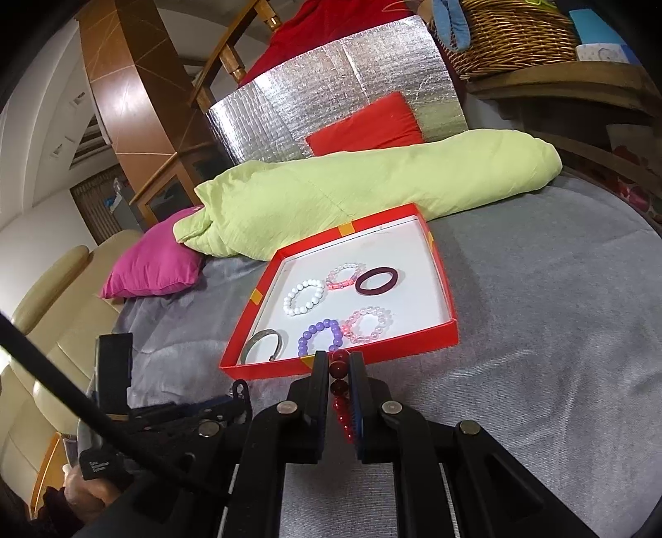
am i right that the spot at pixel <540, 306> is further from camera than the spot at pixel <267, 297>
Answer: No.
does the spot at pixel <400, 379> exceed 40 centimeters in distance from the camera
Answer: No.
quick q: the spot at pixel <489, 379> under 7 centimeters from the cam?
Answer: No.
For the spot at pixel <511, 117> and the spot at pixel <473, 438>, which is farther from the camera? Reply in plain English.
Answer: It would be the spot at pixel <511, 117>.
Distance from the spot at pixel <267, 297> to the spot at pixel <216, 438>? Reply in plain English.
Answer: I'd say 35.3 centimeters.
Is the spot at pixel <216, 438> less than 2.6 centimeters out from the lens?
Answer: No.
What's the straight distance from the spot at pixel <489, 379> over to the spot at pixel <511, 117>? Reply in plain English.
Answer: Estimated: 106.2 centimeters.
